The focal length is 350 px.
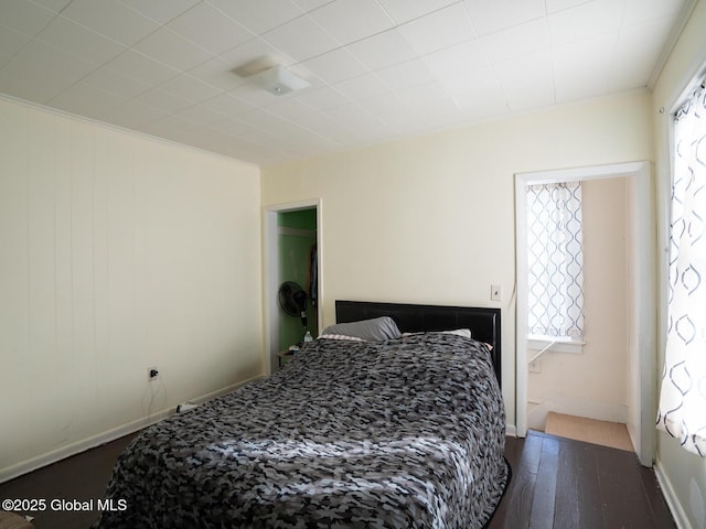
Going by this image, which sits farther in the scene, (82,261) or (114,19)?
(82,261)

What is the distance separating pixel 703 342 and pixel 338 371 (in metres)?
1.79

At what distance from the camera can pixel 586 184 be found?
3.32 m

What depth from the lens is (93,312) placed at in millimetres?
2666

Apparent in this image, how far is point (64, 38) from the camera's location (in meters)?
1.70

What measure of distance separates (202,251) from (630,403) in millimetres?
4104

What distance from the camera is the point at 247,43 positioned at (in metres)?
1.76

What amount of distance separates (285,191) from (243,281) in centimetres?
110

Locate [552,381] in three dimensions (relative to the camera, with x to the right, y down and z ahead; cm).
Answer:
(196, 116, 346)

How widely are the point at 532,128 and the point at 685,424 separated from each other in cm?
204

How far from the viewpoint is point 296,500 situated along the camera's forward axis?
112 cm

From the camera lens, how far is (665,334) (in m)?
1.99

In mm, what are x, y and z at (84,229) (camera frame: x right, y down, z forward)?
(-2009, -260, 2623)

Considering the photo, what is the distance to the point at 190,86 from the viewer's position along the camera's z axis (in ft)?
7.16

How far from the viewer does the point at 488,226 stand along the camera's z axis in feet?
9.05

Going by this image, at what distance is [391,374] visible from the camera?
2115 mm

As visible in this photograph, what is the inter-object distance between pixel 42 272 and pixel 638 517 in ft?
12.7

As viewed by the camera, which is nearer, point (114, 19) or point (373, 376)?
point (114, 19)

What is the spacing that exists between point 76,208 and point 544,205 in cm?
404

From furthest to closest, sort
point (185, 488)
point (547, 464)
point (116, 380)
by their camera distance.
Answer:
point (116, 380) → point (547, 464) → point (185, 488)

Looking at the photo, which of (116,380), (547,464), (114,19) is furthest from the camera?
(116,380)

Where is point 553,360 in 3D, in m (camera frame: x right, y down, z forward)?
(1.97, 0.95, 3.46)

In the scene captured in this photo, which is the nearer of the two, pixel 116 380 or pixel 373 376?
pixel 373 376
